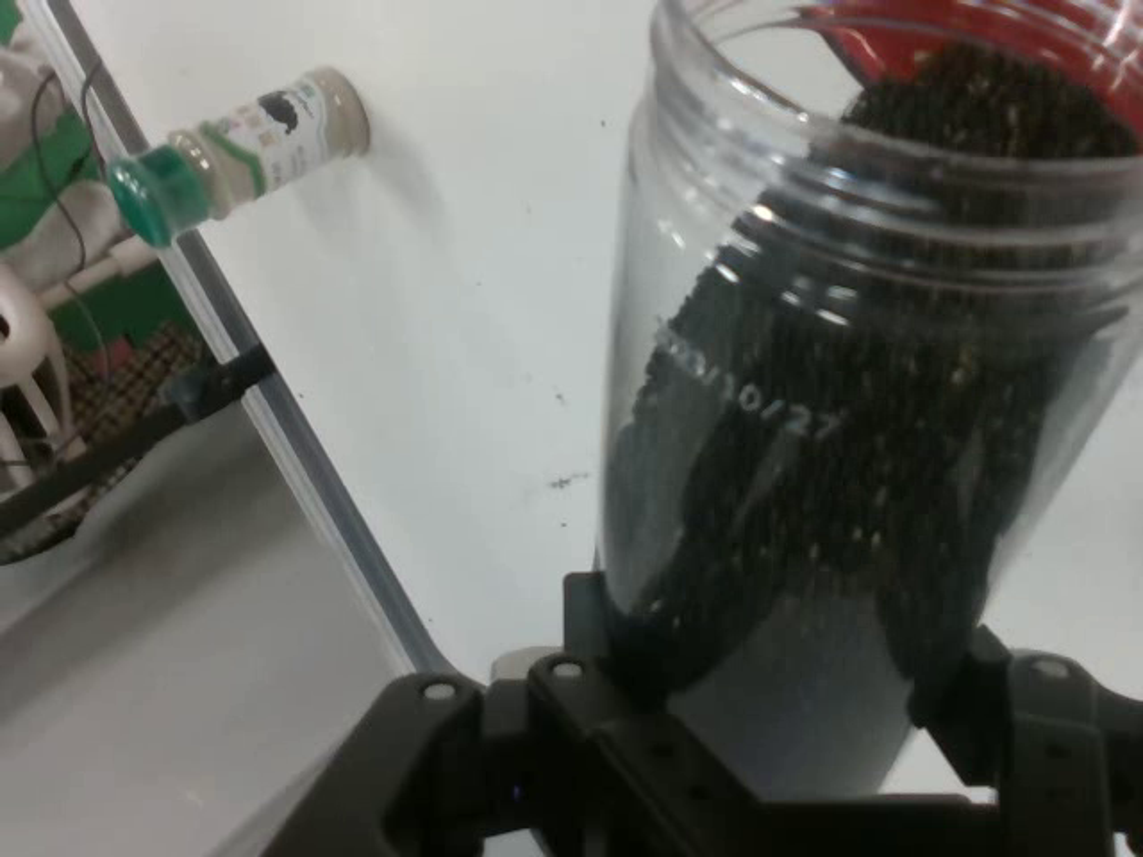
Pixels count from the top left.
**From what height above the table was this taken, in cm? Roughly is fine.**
24

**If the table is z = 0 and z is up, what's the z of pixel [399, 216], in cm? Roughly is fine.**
0

